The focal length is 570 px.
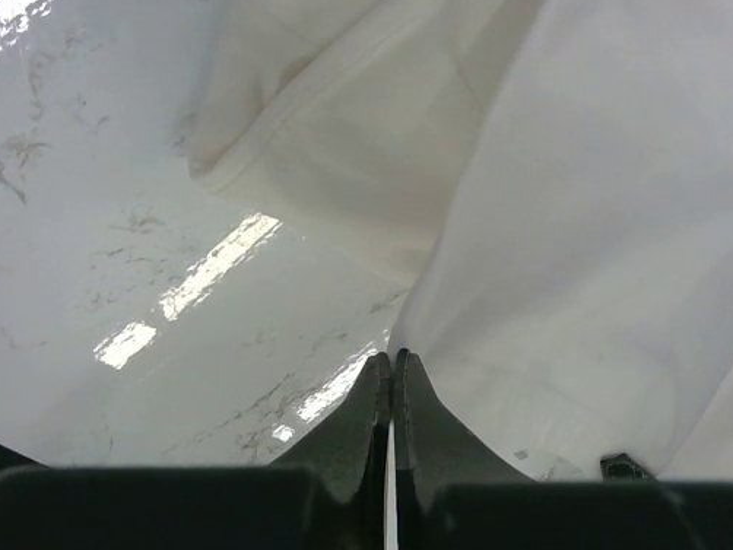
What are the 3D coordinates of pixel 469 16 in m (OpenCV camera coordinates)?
(0.036, -0.090, 0.200)

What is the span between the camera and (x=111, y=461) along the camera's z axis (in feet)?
0.789

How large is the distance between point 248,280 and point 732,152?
0.230 metres

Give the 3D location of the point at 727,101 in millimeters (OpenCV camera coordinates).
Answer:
(163, -79, 250)

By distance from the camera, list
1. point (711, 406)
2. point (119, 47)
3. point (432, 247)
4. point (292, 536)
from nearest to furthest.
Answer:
point (292, 536) < point (119, 47) < point (432, 247) < point (711, 406)

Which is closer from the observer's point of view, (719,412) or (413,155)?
(413,155)

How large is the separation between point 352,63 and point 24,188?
0.367 feet

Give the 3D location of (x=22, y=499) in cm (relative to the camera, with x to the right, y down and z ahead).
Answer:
(-2.0, 1.3, 3.4)

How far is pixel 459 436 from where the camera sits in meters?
0.090

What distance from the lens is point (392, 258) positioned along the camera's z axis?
0.234 m

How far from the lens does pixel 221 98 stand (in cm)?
18.9

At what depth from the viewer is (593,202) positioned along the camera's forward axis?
249mm

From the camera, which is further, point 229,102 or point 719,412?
point 719,412

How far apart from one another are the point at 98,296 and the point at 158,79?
3.12 inches

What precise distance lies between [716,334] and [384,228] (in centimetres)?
21.5

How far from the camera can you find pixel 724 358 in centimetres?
32.8

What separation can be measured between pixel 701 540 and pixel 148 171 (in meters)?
0.194

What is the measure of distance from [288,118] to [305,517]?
17.5cm

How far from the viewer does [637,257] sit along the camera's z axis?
10.54 inches

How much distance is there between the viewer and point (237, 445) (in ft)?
0.842

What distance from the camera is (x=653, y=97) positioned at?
238 mm

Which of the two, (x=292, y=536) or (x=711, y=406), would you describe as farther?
(x=711, y=406)

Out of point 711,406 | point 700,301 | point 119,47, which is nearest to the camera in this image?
point 119,47
